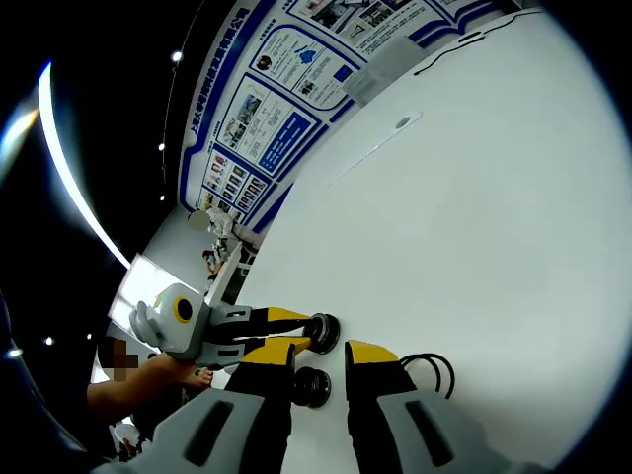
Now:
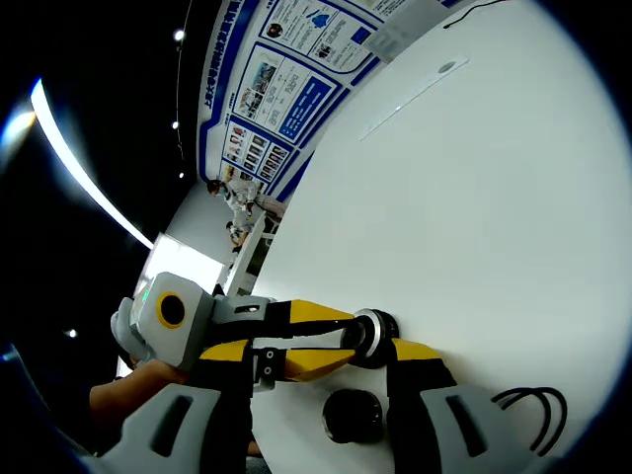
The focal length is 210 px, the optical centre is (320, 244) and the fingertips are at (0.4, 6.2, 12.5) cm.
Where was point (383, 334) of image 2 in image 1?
[328, 328]
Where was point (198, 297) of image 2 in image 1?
[201, 303]
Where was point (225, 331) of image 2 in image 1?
[219, 330]
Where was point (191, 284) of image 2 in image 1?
[195, 294]
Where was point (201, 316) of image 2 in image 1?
[202, 318]
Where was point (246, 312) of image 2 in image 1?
[235, 316]
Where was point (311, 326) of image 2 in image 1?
[281, 325]
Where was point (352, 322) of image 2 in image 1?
[308, 321]
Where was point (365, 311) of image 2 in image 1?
[318, 314]
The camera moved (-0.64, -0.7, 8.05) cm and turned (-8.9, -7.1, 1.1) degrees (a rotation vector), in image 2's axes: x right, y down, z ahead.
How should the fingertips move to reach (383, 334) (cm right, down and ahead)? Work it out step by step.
In image 1: (328, 328)
Lens distortion: small
With the camera's turn undone = (328, 328) rotated by (8.9, 7.1, -1.1) degrees = (355, 292)
Shift in y = 292 − 334 = -42 px
Pixels from centre = 292 − 244 = 48 px
Depth = (focal length × move down − pixels from centre × move ahead) ÷ shift = (210 × (-0.7) − 48 × 8.05) ÷ (-42) = (-147 − 386.4) ÷ (-42) = -533.4 ÷ (-42) = 12.7 cm
Right of the camera ≈ 4.2 cm
Down from the camera ≈ 6.0 cm
From the fingertips = (right, down, depth) − fingertips = (4.2, 6.0, 12.7) − (0.4, 6.2, 12.5) = (3.8, -0.2, 0.2) cm
Between the fingers? maybe
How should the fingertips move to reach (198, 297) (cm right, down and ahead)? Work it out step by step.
In image 1: (201, 303)
Lens distortion: too large to triangulate
Depth ≈ 14.0 cm
Right of the camera ≈ -9.4 cm
Down from the camera ≈ 4.1 cm
From the fingertips = (right, down, depth) − fingertips = (-9.4, 4.1, 14.0) − (0.4, 6.2, 12.5) = (-9.8, -2.1, 1.5) cm
Between the fingers? no
